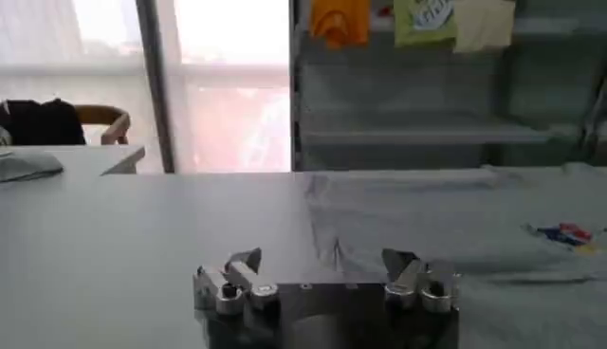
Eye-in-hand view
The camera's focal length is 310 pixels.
Next, the distance between pixel (382, 95) and pixel (579, 29). Measure in centimeters. Number only.
67
What depth would a depth sensor at the camera report for pixel (382, 95) (centimeters)? Number only.
139
What's the distance from my viewpoint to pixel (200, 334) (centimeters)? Number only.
25
Find the difference in distance from the camera, pixel (164, 38) versus pixel (579, 29). Measure in centimeters. Number only.
49
